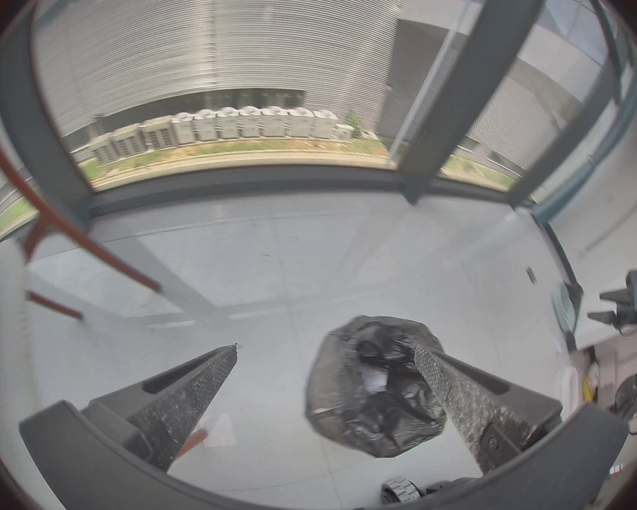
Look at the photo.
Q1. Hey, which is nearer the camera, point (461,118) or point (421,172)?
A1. point (461,118)

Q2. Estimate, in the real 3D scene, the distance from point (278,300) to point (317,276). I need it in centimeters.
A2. 13.5

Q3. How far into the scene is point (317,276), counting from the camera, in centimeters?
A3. 56.4

